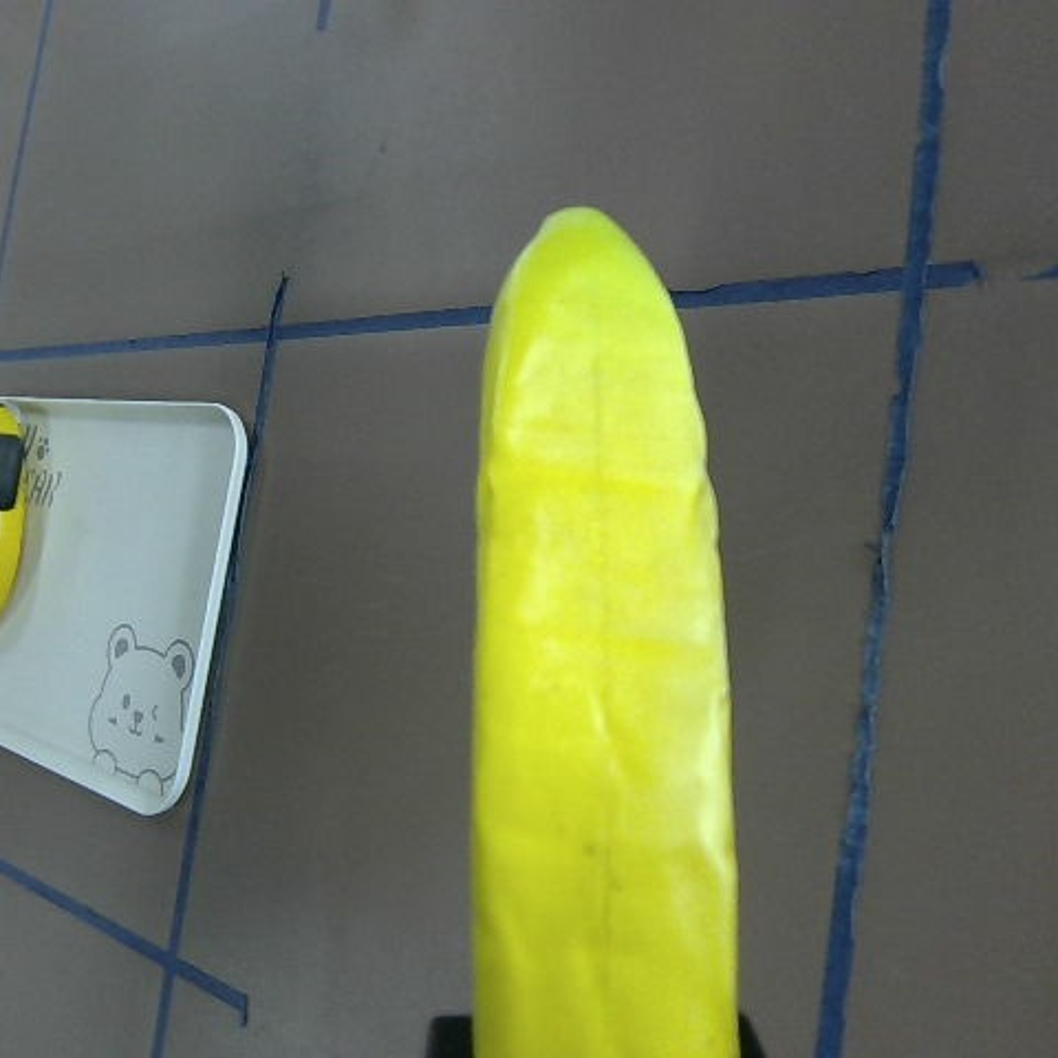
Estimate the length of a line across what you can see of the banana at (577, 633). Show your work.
Real size ≈ 3.2 cm
Opposite edges: (476, 635), (723, 632)
Size in pixels = √((723 − 476)² + (635 − 632)²) = 247 px
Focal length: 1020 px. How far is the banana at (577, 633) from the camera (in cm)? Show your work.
Distance from the camera = focal length × real size / size in pixels = 1020 × 3.2 / 247 = 13.2 cm
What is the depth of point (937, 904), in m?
0.37
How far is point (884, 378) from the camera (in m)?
0.41
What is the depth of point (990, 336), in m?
0.39
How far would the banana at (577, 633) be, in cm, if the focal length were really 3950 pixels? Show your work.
Distance from the camera = focal length × real size / size in pixels = 3950 × 3.2 / 247 = 51.2 cm
